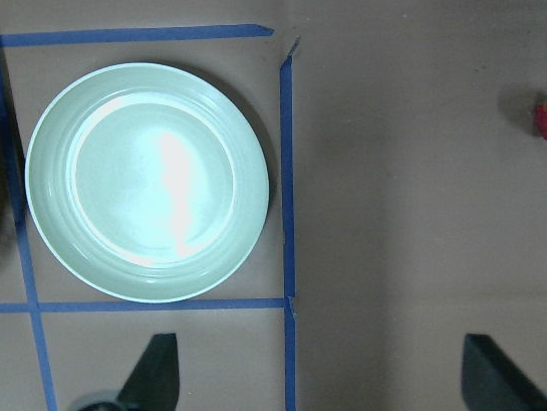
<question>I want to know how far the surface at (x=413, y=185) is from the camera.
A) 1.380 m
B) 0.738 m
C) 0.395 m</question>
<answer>C</answer>
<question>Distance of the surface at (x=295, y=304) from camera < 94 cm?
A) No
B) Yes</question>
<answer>B</answer>
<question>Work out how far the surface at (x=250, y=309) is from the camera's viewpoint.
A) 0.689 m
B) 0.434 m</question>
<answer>B</answer>
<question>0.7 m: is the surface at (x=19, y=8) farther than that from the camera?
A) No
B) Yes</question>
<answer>A</answer>
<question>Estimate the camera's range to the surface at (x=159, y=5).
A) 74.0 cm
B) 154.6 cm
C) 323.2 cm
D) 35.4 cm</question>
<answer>D</answer>
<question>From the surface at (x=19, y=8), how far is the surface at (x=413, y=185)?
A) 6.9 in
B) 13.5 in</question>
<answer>B</answer>
